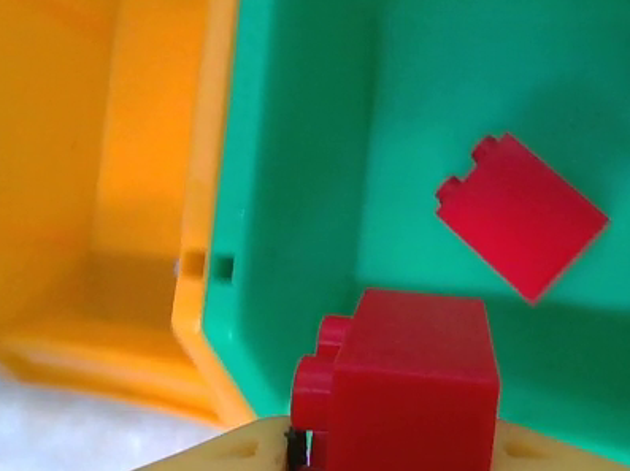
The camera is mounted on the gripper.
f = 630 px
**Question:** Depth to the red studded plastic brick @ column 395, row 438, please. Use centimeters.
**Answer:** 6.7 cm.

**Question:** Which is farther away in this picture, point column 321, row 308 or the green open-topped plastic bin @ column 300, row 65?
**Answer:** Point column 321, row 308.

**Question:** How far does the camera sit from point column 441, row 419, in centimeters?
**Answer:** 6.6 cm.

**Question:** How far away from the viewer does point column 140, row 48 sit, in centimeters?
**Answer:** 26.8 cm.

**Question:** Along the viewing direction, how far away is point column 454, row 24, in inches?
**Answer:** 8.4 in.

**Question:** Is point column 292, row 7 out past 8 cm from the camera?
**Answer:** Yes.

